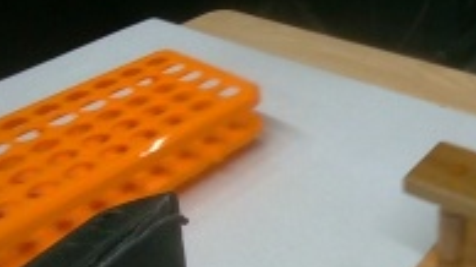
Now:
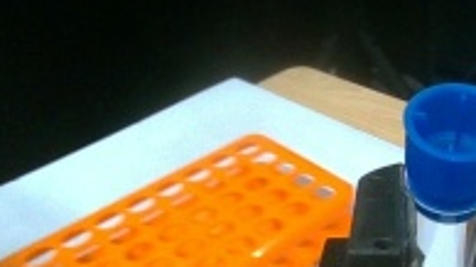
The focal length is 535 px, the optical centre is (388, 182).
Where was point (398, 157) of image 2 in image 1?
[315, 76]
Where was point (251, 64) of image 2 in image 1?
hidden
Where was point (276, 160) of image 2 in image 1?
[184, 69]
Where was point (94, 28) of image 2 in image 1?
out of view
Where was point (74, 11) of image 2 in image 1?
out of view
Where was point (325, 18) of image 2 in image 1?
out of view
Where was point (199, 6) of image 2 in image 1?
out of view
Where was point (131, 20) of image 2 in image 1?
out of view
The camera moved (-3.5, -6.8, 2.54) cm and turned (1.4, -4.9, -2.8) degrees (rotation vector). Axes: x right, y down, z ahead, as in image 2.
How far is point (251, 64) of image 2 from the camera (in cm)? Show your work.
Match in image 1: hidden, so can't triangulate
Depth by eye ≈ 152.4 cm
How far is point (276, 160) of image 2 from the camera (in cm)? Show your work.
Match in image 1: (184, 69)
Lens distortion: small
With the camera's turn undone = (184, 69) rotated by (-1.4, 4.9, 2.8) degrees = (241, 77)
Parallax in y = 77 − 160 = -83 px
Pixels from centre = 77 − 182 = -105 px
Depth = (focal length × move down − pixels from centre × move ahead) ÷ parallax = (535 × (-6.8) − (-105) × 2.54) ÷ (-83) = (-3638 − (-266.7)) ÷ (-83) = -3371.3 ÷ (-83) = 40.6 cm
